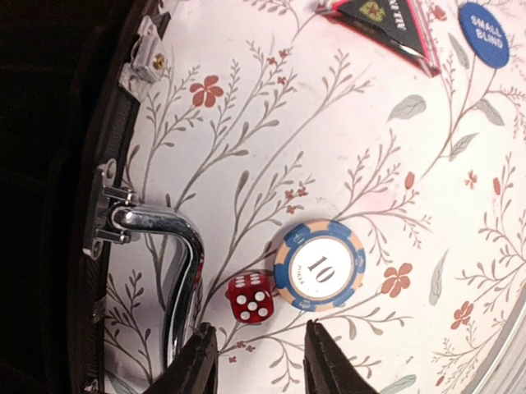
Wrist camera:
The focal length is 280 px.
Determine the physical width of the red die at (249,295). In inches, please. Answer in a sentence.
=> I'd put it at 0.6 inches.
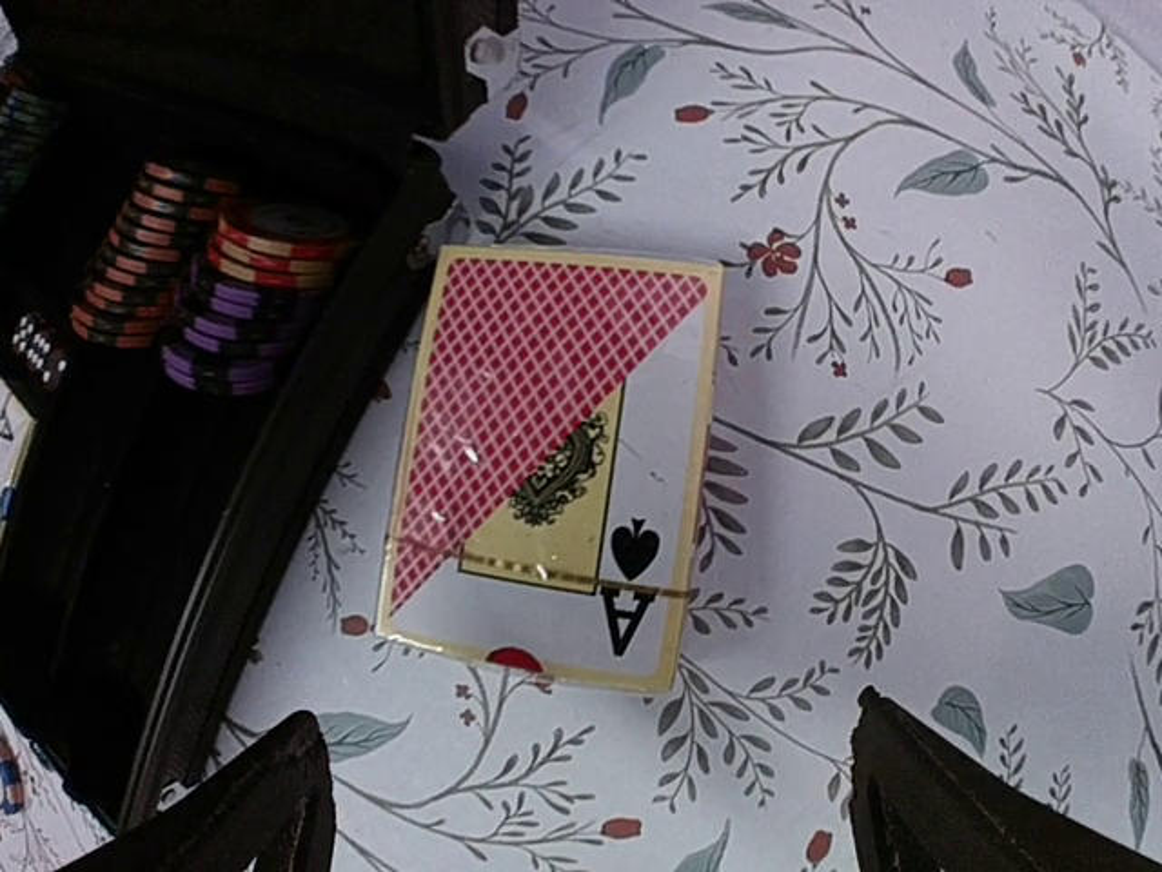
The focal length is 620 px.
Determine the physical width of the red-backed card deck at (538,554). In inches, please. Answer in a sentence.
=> I'd put it at 2.5 inches.
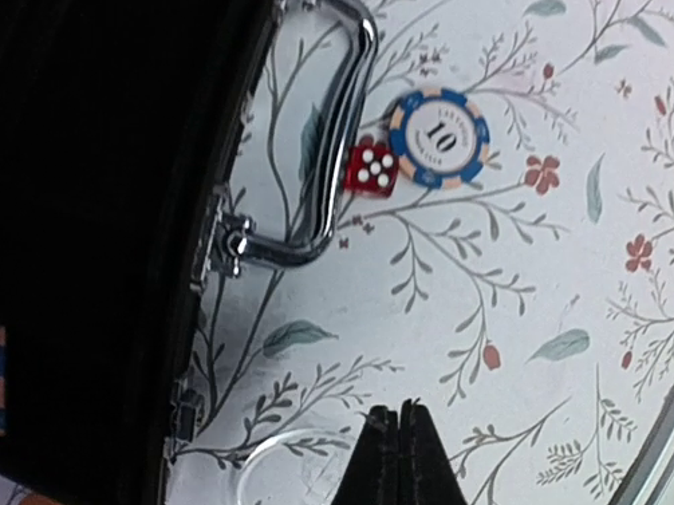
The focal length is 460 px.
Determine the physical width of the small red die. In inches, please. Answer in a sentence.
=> I'd put it at 0.7 inches.
